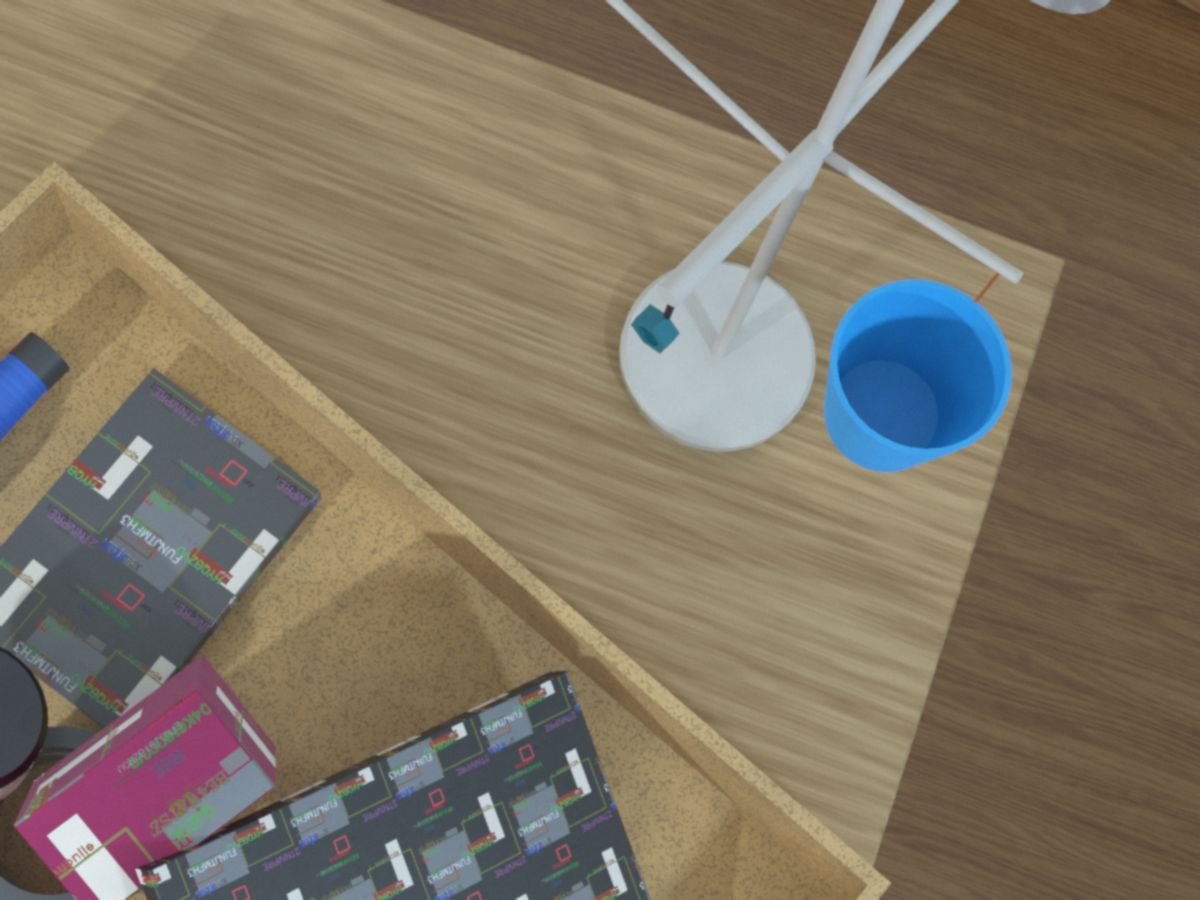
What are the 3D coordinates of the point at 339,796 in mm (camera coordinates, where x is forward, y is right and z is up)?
(1012, -129, -172)

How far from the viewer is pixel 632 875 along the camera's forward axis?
1093 mm

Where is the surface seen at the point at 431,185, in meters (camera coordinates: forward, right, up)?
(1.230, -0.101, 0.159)

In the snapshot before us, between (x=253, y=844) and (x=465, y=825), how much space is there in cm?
11.5

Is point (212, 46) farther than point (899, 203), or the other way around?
point (212, 46)

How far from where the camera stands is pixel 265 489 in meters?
1.15

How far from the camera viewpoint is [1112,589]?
2128mm

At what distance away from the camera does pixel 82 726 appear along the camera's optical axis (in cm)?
112.0

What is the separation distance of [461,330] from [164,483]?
19.6 centimetres

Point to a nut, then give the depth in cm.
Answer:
(655, 329), 92.6 cm

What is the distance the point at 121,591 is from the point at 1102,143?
1.47 metres

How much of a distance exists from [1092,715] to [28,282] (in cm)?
128.4

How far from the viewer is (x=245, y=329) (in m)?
1.12

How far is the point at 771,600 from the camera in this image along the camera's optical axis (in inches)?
46.50

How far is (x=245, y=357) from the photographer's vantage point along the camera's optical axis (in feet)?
3.72

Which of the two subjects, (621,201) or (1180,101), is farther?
(1180,101)

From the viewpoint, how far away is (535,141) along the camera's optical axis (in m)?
1.25

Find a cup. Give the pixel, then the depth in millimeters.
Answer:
[914, 375], 992 millimeters
